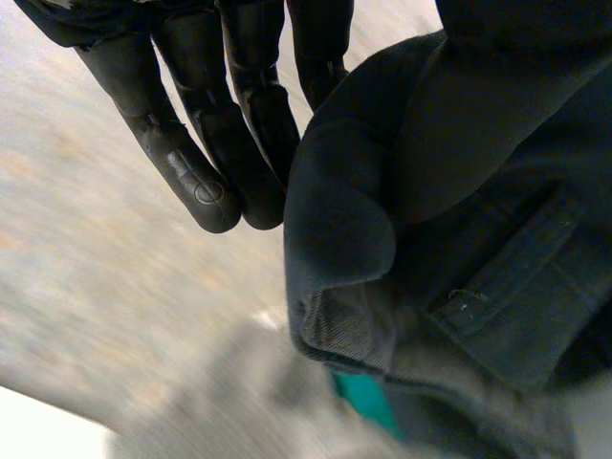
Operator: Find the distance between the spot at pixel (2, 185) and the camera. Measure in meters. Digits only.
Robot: 0.498
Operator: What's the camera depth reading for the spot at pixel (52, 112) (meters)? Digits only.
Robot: 0.500
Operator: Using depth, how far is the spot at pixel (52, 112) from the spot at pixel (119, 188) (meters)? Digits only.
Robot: 0.128
